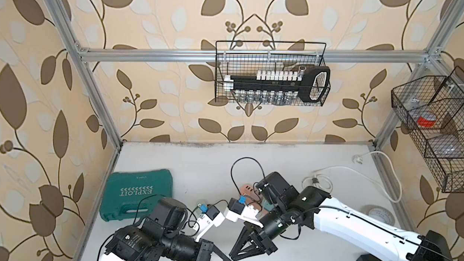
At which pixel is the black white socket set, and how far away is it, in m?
(309, 83), 0.855 m
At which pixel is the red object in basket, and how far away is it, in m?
(423, 121), 0.817 m
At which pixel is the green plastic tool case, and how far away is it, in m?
(123, 196), 0.995 m
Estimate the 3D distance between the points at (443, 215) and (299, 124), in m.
0.603
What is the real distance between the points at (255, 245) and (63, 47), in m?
0.878
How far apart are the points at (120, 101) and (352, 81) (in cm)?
90.0
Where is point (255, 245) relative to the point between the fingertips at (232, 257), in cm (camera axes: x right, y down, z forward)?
5.4, -3.3, -1.3
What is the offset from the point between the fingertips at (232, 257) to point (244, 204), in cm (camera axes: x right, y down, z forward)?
2.8, -13.1, -2.4
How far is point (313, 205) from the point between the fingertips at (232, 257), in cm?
23.8
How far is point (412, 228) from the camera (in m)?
1.013
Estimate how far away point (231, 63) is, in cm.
94.6
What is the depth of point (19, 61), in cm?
70.6
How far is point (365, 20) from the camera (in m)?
0.860
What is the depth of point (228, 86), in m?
0.843
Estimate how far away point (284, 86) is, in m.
0.848
